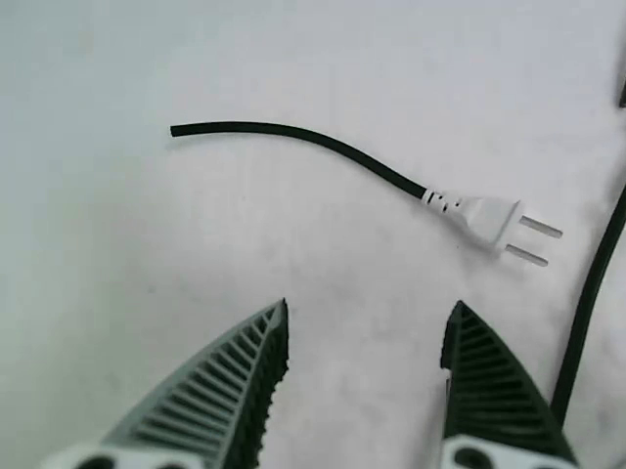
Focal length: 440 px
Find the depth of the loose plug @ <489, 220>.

17.4 cm

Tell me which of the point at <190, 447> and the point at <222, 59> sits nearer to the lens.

the point at <190, 447>

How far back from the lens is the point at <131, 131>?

23.5 cm

